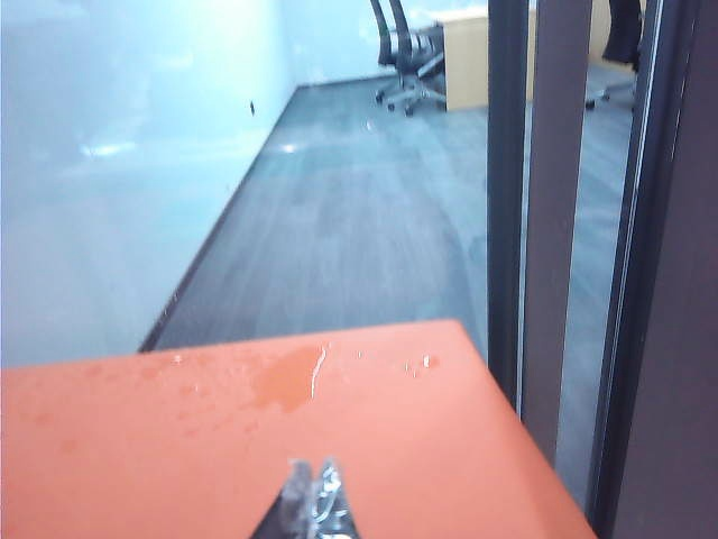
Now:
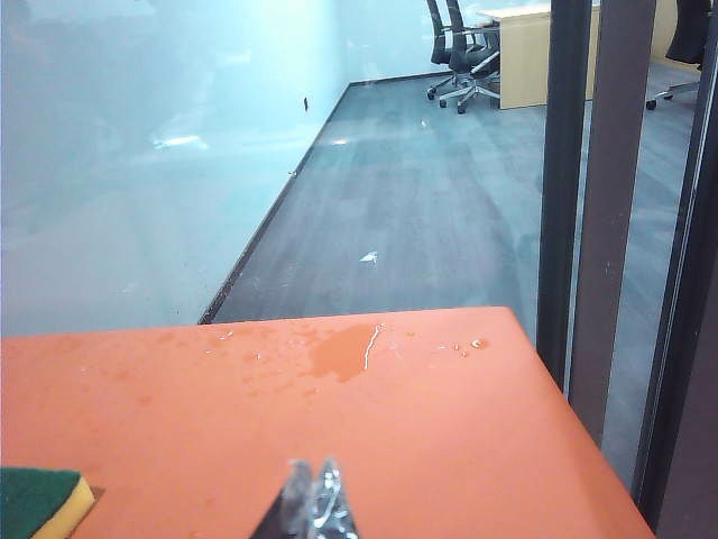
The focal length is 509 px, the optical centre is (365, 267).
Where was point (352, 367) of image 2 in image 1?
[297, 395]
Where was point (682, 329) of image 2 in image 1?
[629, 333]
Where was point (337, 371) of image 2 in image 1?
[281, 400]
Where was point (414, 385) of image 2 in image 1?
[363, 412]
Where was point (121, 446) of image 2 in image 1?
[41, 502]
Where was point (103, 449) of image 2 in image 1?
[21, 506]
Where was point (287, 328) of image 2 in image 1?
[228, 354]
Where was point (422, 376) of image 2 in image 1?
[371, 401]
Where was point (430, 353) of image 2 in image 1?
[379, 374]
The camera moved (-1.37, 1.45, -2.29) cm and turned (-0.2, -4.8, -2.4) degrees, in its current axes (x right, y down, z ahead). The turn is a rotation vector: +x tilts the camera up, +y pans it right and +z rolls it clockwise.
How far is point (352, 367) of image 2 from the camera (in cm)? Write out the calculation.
Match in image 1: (297, 395)
Lens distortion: small
Without the rotation = (297, 395) rotated by (0.2, 4.8, 2.4) degrees = (335, 390)
Disparity in y = 390 - 367 = 23 px
Pixels from centre = 390 - 267 = 123 px
Depth = (focal length * move down - pixels from centre * move ahead) / disparity = (509 * 1.45 - 123 * (-2.29)) / 23 = (738.05 - (-281.67)) / 23 = 1019.72 / 23 = 44.3 cm
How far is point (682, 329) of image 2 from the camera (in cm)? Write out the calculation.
Match in image 1: (629, 333)
Lens distortion: small
Without the rotation = (629, 333) rotated by (0.2, 4.8, 2.4) degrees = (682, 347)
Disparity in y = 347 - 329 = 18 px
Pixels from centre = 347 - 267 = 80 px
Depth = (focal length * move down - pixels from centre * move ahead) / disparity = (509 * 1.45 - 80 * (-2.29)) / 18 = (738.05 - (-183.2)) / 18 = 921.25 / 18 = 51.2 cm
